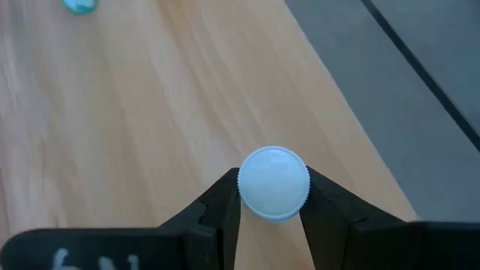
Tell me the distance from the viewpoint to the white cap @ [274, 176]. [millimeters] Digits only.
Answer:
86
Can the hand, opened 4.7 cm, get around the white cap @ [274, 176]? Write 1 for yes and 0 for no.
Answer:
1
